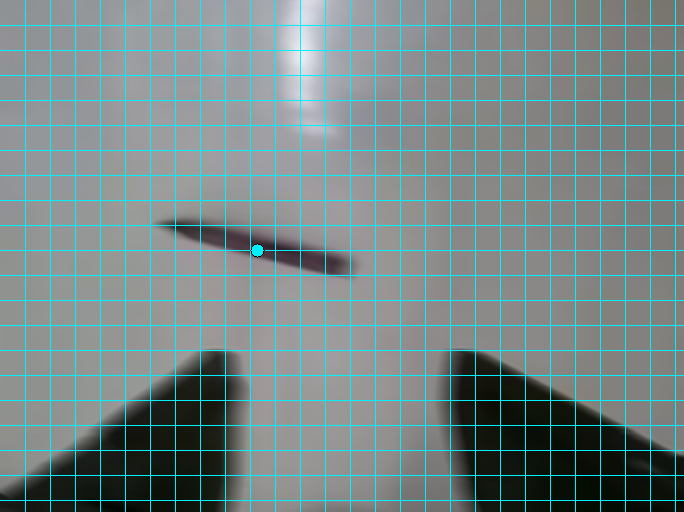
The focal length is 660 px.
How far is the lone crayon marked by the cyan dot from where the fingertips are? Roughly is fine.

about 21 cm

